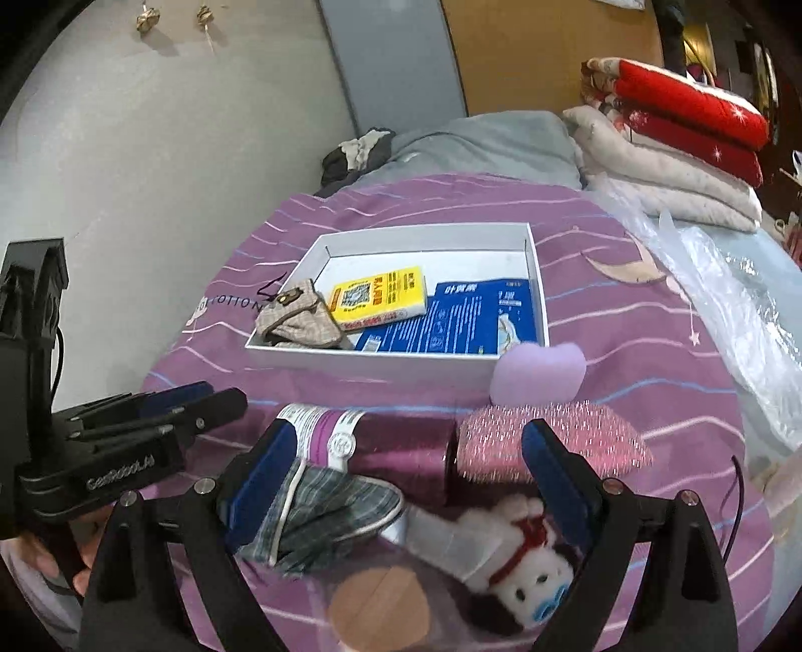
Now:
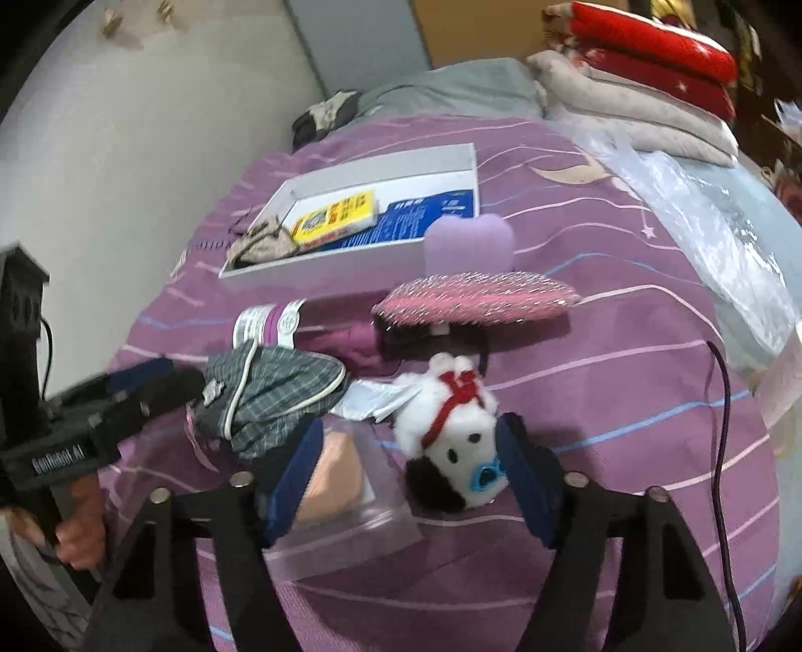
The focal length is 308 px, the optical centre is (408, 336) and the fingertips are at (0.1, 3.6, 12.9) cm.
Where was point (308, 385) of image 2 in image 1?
[363, 517]
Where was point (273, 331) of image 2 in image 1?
[323, 449]
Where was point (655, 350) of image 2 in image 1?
[695, 479]
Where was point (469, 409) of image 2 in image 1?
[540, 552]
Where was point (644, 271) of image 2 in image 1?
[694, 395]
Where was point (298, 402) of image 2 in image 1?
[351, 532]
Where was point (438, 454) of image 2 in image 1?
[506, 593]
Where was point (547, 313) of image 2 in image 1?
[620, 471]
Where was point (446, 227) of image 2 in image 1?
[523, 359]
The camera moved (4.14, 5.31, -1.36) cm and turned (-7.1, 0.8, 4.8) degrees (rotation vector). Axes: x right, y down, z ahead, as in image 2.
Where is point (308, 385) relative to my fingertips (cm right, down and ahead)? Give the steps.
Match in image 1: (363, 517)
Lens distortion: too large to triangulate
Depth by eye ≈ 16.2 cm
Right of the camera ≈ -5.5 cm
Down from the camera ≈ 2.7 cm
Offset = (right, down, depth) - fingertips = (-5.5, 2.7, 16.2) - (0.1, 3.6, 12.9) = (-5.6, -0.9, 3.3) cm
If I closed now, would that point be between the fingertips? no
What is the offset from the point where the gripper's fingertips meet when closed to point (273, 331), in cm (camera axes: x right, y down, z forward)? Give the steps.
Match in image 1: (323, 449)
Lens distortion: too large to triangulate
Depth by eye ≈ 19.0 cm
Right of the camera ≈ -8.9 cm
Down from the camera ≈ -0.3 cm
Offset = (right, down, depth) - fingertips = (-8.9, -0.3, 19.0) - (0.1, 3.6, 12.9) = (-9.0, -3.9, 6.1) cm
If I closed now, would that point be between the fingertips? no
